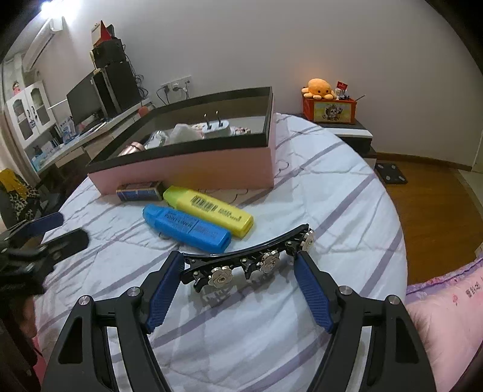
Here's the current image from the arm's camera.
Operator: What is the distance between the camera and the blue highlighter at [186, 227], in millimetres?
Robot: 148 millimetres
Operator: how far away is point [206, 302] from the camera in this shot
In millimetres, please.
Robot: 113 millimetres
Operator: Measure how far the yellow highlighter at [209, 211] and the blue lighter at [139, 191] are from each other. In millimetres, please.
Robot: 109 millimetres
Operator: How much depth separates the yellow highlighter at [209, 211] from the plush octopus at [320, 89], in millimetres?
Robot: 677 millimetres
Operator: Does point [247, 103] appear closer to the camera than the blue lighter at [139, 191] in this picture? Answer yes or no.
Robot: No
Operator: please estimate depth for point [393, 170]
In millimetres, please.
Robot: 1117 millimetres
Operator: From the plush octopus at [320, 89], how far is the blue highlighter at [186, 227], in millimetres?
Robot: 1104 millimetres
